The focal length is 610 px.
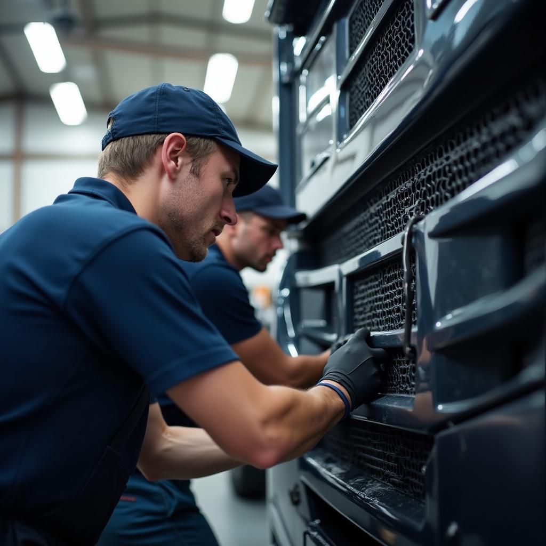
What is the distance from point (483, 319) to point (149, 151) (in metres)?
0.83

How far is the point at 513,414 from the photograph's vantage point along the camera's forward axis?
698 mm

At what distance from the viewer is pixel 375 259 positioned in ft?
3.96

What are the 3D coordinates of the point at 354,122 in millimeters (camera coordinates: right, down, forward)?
(186, -340, 1393)

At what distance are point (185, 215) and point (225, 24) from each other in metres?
9.36

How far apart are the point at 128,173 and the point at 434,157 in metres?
0.66

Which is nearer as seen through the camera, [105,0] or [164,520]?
[164,520]

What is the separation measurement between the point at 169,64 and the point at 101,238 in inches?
437

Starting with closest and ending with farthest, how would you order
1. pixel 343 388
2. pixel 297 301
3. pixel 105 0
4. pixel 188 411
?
pixel 188 411 < pixel 343 388 < pixel 297 301 < pixel 105 0

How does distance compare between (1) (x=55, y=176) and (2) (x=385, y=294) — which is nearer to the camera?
(2) (x=385, y=294)

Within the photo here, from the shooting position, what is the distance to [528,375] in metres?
0.68

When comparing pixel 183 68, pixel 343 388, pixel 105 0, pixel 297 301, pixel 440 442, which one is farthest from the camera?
pixel 183 68

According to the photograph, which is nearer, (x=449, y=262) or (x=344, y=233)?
(x=449, y=262)

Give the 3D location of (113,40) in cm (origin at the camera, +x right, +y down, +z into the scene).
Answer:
(-254, -371, 980)

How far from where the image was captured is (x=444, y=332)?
2.73 feet

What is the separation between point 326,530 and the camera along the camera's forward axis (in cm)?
137

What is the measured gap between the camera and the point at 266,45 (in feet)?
33.8

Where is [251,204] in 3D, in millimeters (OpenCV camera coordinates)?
(-84, -268, 2402)

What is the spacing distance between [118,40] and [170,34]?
3.32 ft

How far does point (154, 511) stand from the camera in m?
1.80

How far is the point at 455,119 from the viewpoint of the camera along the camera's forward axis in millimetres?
905

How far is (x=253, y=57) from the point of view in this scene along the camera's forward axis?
1010 centimetres

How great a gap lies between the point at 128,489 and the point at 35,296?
1018 millimetres
